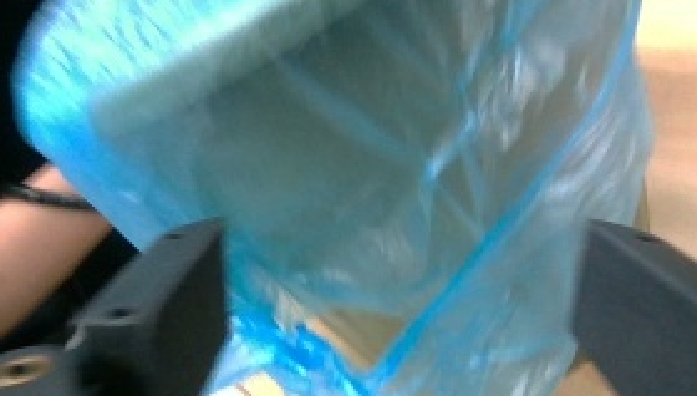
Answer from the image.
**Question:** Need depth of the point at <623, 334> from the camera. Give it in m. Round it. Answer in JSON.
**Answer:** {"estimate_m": 0.09}

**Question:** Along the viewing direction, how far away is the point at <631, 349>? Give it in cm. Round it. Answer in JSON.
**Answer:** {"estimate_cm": 8}

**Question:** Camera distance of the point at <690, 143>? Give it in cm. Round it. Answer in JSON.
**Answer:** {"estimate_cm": 28}

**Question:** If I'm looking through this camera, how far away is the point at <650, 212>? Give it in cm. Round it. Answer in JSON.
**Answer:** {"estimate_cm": 26}

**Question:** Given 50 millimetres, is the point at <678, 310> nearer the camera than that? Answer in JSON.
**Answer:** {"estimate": false}

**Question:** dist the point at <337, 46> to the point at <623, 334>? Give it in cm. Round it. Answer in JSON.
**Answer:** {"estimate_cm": 8}

